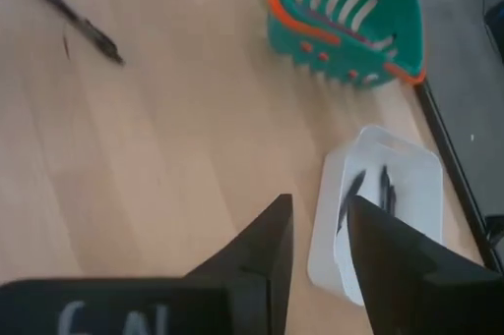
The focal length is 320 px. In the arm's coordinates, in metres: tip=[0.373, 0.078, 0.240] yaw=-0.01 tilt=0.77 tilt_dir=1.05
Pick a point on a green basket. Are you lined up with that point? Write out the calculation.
Green basket: pixel (361, 51)
Going straight down, the gripper lands at: (202, 238)
Gap right in the image ≈ 0.152 m
Gap up in the image ≈ 0.216 m
Image right, in the arm's axes = (cos(yaw), sin(yaw)) = (cos(-0.01), sin(-0.01)) = (1.000, -0.010)
Image up, in the arm's axes = (-sin(yaw), cos(yaw)) = (0.010, 1.000)
Move = gap right × image right + gap up × image up = 0.152 × (1.000, -0.010) + 0.216 × (0.010, 1.000) = (0.154, 0.214) m
Goal = tip + move = (0.373, 0.078) + (0.154, 0.214) = (0.527, 0.292) m
Length of the move = √(0.154² + 0.214²) = 0.264 m
Lined up (within 0.02 m)? 0.264 ≥ 0.02, so no
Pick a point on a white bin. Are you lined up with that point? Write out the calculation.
White bin: pixel (377, 149)
Going straight down, the gripper lands at: (202, 238)
Gap right in the image ≈ 0.218 m
Gap up in the image ≈ 0.119 m
Image right, in the arm's axes = (cos(yaw), sin(yaw)) = (cos(-0.01), sin(-0.01)) = (1.000, -0.010)
Image up, in the arm's axes = (-sin(yaw), cos(yaw)) = (0.010, 1.000)
Move = gap right × image right + gap up × image up = 0.218 × (1.000, -0.010) + 0.119 × (0.010, 1.000) = (0.219, 0.117) m
Goal = tip + move = (0.373, 0.078) + (0.219, 0.117) = (0.592, 0.195) m
Length of the move = √(0.219² + 0.117²) = 0.248 m
Lined up (within 0.02 m)? 0.248 ≥ 0.02, so no
